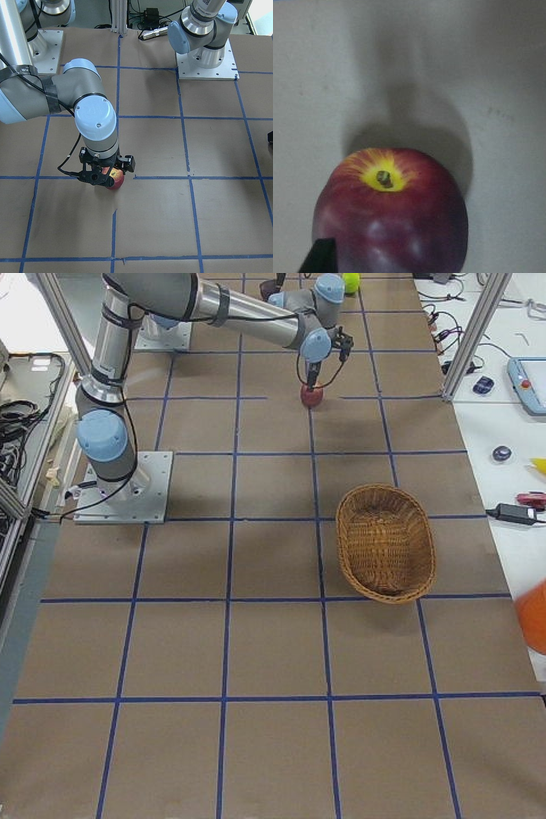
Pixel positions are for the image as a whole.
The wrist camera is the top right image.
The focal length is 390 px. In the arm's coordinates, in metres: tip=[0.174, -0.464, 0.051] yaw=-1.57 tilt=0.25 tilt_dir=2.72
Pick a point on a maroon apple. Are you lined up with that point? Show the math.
Maroon apple: at (389, 226)
Going straight down, the gripper lands at: (456, 196)
Offset right in the picture ≈ -0.029 m
Offset up in the picture ≈ 0.000 m
Picture right, in the arm's axes = (cos(yaw), sin(yaw)) = (cos(-1.57), sin(-1.57)) = (0.001, -1.000)
Picture up, in the arm's axes = (-sin(yaw), cos(yaw)) = (1.000, 0.001)
Move = offset right * picture right + offset up * picture up = -0.029 * (0.001, -1.000) + 0.000 * (1.000, 0.001) = (0.000, 0.029) m
Goal = tip + move = (0.174, -0.464) + (0.000, 0.029) = (0.174, -0.435) m
Distance to move = sqrt(0.000^2 + 0.029^2) = 0.029 m
Lined up (within 0.02 m)? 0.029 >= 0.02, so no
